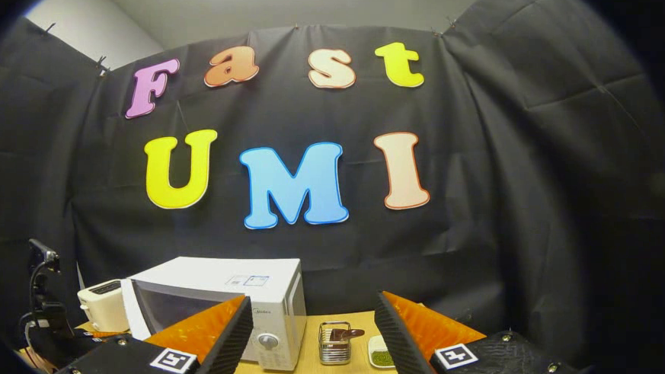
### Tell me the distance from the camera to point column 160, row 154. Measure in mm.
762

### Would you say point column 382, row 172 sits under 1000 mm away from the camera?
yes

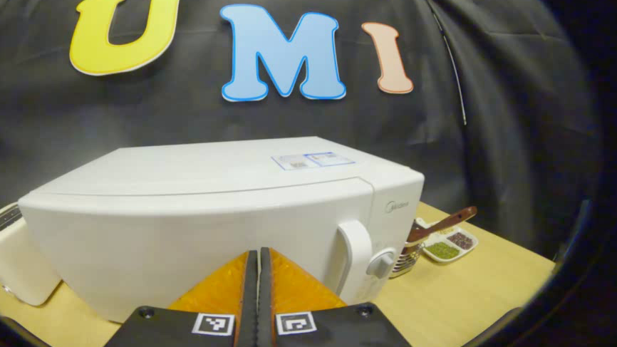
### Tell me the distance from the camera to point column 443, row 191. Measure in mm.
901

### Would you say the microwave @ column 220, row 223 sits under 80 mm away from the camera?
no

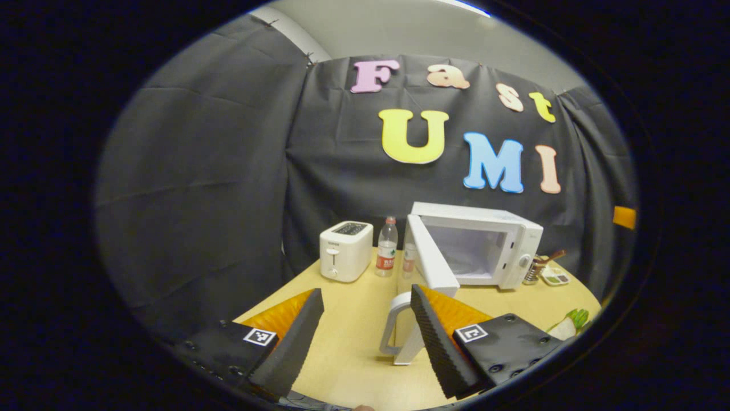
### Tell me the distance from the camera to the white toaster @ column 346, row 250. Measure in mm.
531

### Would you say point column 393, row 145 sits under 300 mm away from the camera?
no

